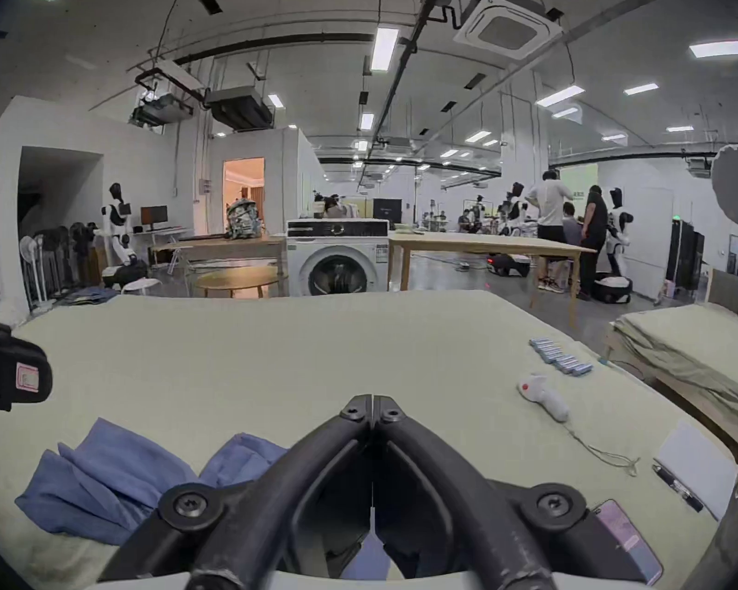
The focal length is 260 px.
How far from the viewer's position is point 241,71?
15.993 ft

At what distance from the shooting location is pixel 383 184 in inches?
306.93

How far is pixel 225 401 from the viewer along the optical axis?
0.409 m

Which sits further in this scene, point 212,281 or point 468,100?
point 468,100

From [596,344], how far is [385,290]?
6.067ft

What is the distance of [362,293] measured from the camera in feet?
3.441

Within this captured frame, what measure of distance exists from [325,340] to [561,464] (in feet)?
1.880

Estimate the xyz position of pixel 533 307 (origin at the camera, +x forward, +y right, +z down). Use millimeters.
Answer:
(2536, 1812, 158)

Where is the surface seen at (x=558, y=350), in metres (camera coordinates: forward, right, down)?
(0.557, 0.490, 0.149)

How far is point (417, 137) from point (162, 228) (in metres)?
8.289

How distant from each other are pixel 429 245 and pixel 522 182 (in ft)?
19.066

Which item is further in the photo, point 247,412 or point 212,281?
point 212,281

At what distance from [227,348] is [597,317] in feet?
10.608

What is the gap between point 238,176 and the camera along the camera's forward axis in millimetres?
6028

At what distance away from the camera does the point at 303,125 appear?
297.53 inches

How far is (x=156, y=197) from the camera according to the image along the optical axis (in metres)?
4.356

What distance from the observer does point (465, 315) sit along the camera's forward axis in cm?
83.4

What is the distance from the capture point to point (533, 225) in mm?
3480

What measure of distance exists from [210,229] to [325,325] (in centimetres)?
667.0

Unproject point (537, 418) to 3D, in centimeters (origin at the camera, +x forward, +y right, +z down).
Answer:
(36.2, 28.8, 21.6)

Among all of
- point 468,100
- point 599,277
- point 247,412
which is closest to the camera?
point 247,412

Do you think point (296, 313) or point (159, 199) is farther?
point (159, 199)

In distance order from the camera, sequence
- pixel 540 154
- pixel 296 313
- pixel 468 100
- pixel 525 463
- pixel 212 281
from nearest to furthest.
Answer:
pixel 525 463
pixel 296 313
pixel 212 281
pixel 540 154
pixel 468 100
